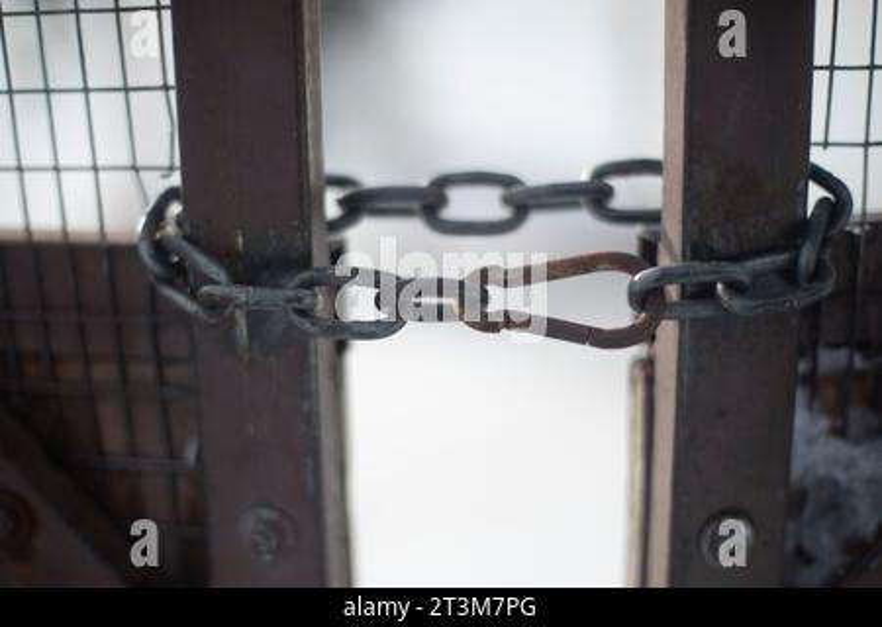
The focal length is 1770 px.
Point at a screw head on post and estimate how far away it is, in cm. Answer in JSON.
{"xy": [728, 539], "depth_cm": 79.2}
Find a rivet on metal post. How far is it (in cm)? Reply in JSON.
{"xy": [267, 533], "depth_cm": 80.4}
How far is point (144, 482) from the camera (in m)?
0.890
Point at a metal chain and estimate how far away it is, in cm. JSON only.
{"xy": [467, 294], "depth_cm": 72.4}
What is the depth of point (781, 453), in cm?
78.5
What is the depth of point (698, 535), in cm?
79.2
